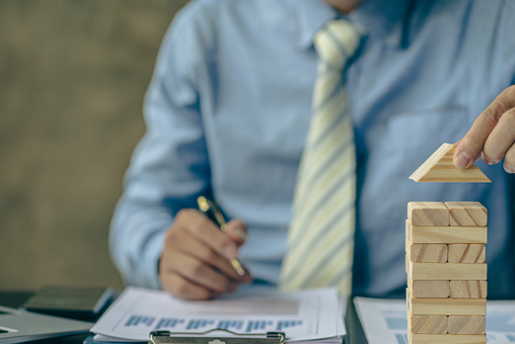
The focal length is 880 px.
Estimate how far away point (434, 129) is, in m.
1.016
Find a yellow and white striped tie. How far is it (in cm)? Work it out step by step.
Position in the image: (325, 176)
Opposite edges: (317, 287), (338, 20)
Size in the image = sqrt((338 - 317)^2 + (287 - 20)^2) = 268 px
True size: about 30.1 cm
Depth = focal length * true size / size in the image = 880 * 30.1 / 268 = 98.8 cm
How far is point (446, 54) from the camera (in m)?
1.033
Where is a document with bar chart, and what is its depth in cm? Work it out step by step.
Position in the image: (227, 316)
Opposite edges: (91, 328), (343, 312)
Size in the image = sqrt((343 - 91)^2 + (328 - 312)^2) = 253 px
True size: about 23.4 cm
Depth = focal length * true size / size in the image = 880 * 23.4 / 253 = 81.4 cm
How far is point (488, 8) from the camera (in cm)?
103.6
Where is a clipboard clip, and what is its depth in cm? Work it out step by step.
Position in the image: (216, 340)
Opposite edges: (149, 339), (284, 339)
Size in the image = 284 - 149 = 135 px
True size: about 11.2 cm
Depth = focal length * true size / size in the image = 880 * 11.2 / 135 = 73.0 cm
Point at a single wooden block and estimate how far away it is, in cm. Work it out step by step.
Position in the image: (447, 271)
Opposite edges: (408, 270), (486, 272)
Size in the image = sqrt((486 - 408)^2 + (272 - 270)^2) = 78 px
True size: about 5.9 cm
Depth = focal length * true size / size in the image = 880 * 5.9 / 78 = 66.6 cm
